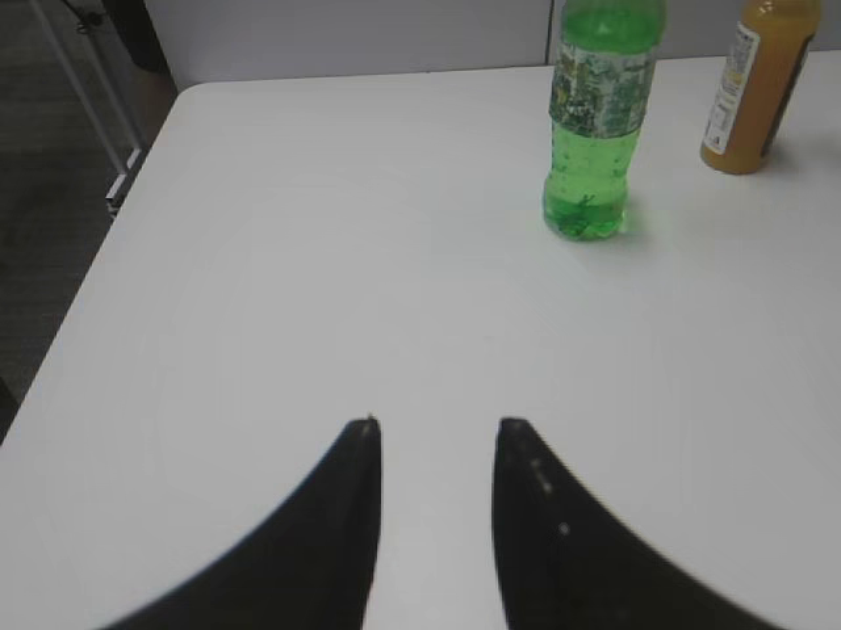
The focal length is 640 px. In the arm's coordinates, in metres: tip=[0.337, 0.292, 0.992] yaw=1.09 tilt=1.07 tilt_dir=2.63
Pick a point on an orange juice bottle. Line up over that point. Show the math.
Orange juice bottle: pixel (766, 59)
Spot straight below the gripper: below the picture
Offset right in the picture: about 0.237 m
Offset up in the picture: about 0.361 m
Picture right, in the arm's axes = (cos(yaw), sin(yaw)) = (cos(1.09), sin(1.09)) = (0.462, 0.887)
Picture up, in the arm's axes = (-sin(yaw), cos(yaw)) = (-0.887, 0.462)
Move = offset right * picture right + offset up * picture up = 0.237 * (0.462, 0.887) + 0.361 * (-0.887, 0.462) = (-0.211, 0.377) m
New position = tip + move = (0.337, 0.292) + (-0.211, 0.377) = (0.126, 0.669) m
Distance to move = sqrt((-0.211)^2 + 0.377^2) = 0.432 m
Lined up already (within 0.02 m)? 0.432 >= 0.02, so no
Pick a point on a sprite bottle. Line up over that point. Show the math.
Sprite bottle: pixel (609, 36)
Spot straight below the gripper: below the picture
Offset right in the picture: about 0.103 m
Offset up in the picture: about 0.294 m
Picture right, in the arm's axes = (cos(yaw), sin(yaw)) = (cos(1.09), sin(1.09)) = (0.462, 0.887)
Picture up, in the arm's axes = (-sin(yaw), cos(yaw)) = (-0.887, 0.462)
Move = offset right * picture right + offset up * picture up = 0.103 * (0.462, 0.887) + 0.294 * (-0.887, 0.462) = (-0.213, 0.227) m
New position = tip + move = (0.337, 0.292) + (-0.213, 0.227) = (0.124, 0.519) m
Distance to move = sqrt((-0.213)^2 + 0.227^2) = 0.311 m
Lined up already (within 0.02 m)? 0.311 >= 0.02, so no
